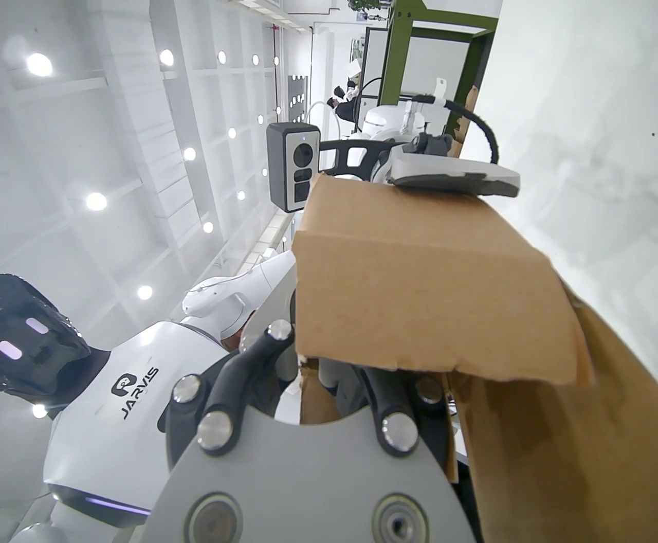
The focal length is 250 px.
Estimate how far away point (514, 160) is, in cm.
32.6
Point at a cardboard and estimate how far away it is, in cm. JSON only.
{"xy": [421, 282], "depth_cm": 6.5}
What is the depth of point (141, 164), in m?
3.526
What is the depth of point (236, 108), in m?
4.999
